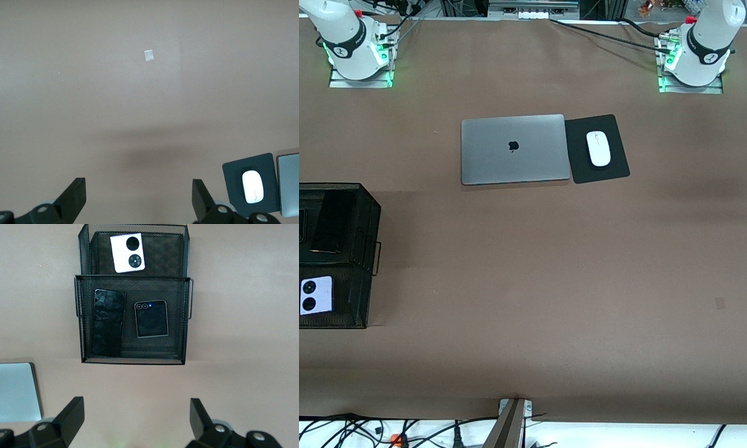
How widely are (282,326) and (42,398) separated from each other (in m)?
0.821

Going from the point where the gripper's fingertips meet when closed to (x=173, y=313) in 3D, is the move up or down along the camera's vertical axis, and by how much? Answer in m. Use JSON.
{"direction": "up", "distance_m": 0.114}

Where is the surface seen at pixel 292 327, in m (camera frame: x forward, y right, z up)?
(0.562, 0.444, 0.029)

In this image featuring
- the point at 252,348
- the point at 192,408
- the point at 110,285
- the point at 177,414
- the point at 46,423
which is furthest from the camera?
the point at 177,414

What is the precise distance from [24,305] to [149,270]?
15.59 inches

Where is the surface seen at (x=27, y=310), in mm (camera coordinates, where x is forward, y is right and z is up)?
(548, -376, 80)

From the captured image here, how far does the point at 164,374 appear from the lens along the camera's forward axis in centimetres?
59.5

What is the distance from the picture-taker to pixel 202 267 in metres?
0.524

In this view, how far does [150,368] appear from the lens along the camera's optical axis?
1.936 feet

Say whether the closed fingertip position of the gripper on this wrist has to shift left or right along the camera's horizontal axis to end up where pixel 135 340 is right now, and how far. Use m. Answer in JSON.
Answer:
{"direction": "left", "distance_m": 0.027}

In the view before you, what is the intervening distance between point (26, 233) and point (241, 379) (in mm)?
789

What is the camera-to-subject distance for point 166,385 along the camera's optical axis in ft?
1.979

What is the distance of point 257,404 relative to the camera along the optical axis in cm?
62.0

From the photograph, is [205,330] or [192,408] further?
[205,330]

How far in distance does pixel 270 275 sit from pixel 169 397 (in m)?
0.492

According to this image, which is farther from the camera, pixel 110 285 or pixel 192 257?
pixel 192 257

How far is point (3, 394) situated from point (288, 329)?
950mm

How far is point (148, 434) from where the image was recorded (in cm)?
64.4

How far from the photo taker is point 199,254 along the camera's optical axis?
0.516 m

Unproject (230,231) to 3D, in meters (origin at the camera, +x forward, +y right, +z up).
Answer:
(0.503, 0.224, 0.296)

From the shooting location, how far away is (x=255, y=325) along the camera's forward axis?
561 millimetres

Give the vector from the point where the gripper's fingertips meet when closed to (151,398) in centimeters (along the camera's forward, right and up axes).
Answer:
(45.0, 1.5, -15.1)

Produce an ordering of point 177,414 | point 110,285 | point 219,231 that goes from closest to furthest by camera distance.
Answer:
1. point 110,285
2. point 219,231
3. point 177,414

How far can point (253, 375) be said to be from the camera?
0.596 meters

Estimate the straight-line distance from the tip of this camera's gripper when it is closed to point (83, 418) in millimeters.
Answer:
48

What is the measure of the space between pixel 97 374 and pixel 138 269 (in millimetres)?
355

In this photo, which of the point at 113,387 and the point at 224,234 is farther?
the point at 113,387
